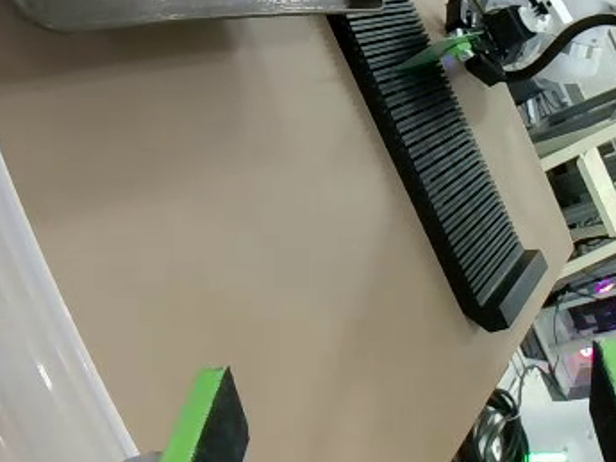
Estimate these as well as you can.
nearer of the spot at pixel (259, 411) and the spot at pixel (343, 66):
The spot at pixel (259, 411)
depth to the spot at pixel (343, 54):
0.711 m
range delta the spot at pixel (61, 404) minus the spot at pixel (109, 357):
-0.095 m
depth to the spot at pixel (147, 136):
0.482 m
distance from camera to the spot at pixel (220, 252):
0.505 m
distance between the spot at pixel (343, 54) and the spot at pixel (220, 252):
0.317 m
